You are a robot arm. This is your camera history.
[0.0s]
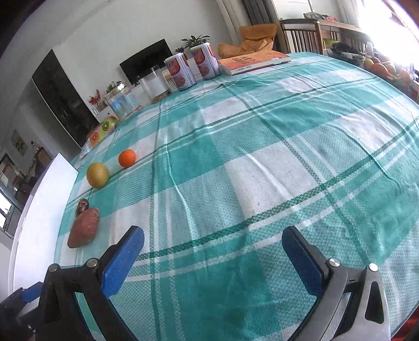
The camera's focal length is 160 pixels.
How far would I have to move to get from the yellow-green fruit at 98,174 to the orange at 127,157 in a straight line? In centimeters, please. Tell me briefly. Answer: My estimate is 6.7 centimetres.
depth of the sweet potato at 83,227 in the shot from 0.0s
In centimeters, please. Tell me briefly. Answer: 17.1 centimetres, roughly.
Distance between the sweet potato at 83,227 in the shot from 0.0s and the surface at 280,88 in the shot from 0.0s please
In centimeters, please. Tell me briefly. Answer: About 40.9 centimetres.
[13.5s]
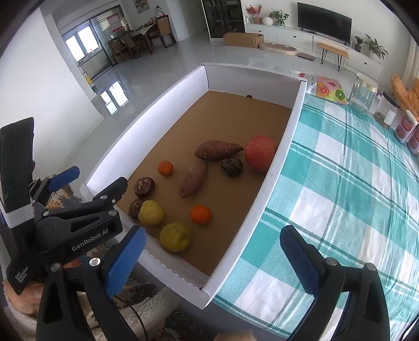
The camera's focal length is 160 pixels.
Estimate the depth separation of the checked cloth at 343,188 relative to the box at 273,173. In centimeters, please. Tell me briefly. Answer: Roughly 5.8 centimetres farther from the camera.
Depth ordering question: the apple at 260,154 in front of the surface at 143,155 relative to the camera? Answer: yes
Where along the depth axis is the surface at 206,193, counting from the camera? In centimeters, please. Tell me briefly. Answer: Looks like 30.6 centimetres.
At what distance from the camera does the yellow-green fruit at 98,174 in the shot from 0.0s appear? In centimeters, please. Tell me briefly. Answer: Looks like 25.1 centimetres.
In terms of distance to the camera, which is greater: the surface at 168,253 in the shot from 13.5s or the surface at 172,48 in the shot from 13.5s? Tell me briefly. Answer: The surface at 172,48 in the shot from 13.5s is deeper.
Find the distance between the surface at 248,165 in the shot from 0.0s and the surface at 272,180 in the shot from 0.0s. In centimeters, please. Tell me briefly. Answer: The distance is about 3.3 centimetres.
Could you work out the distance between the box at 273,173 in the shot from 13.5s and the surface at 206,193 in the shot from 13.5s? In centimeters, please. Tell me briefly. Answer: About 14.5 centimetres apart.
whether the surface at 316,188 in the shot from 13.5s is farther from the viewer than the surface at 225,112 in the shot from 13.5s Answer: no
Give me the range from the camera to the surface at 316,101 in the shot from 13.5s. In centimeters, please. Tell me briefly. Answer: I'd say 40.5 centimetres.
